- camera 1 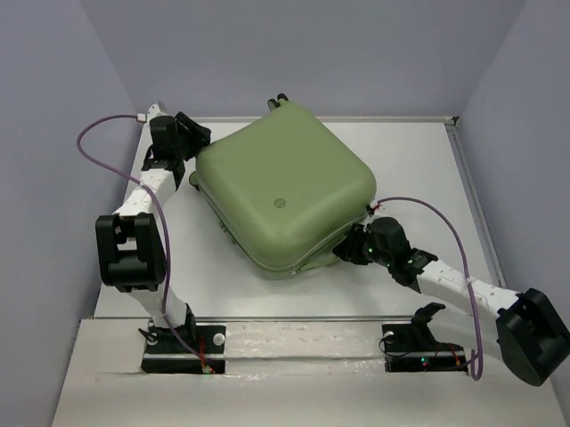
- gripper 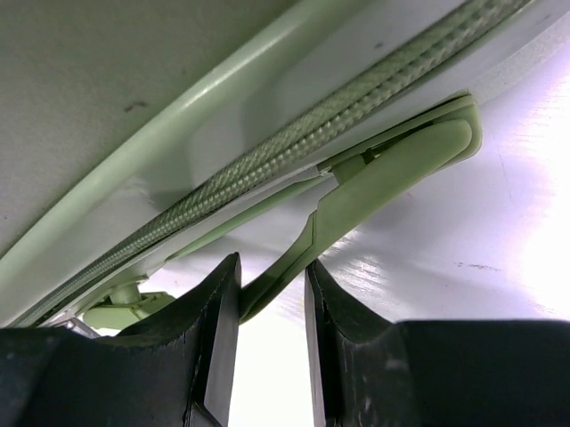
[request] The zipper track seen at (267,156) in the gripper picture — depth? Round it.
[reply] About 4 in.
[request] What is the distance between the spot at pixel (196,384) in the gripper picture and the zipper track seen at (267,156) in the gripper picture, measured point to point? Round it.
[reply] About 2 in.
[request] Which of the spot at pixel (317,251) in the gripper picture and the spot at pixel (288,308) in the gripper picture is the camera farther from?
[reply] The spot at pixel (288,308) in the gripper picture.
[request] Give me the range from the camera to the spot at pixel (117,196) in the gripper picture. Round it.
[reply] About 4 in.
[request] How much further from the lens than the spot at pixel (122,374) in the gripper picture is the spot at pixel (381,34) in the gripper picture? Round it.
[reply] About 1 in.
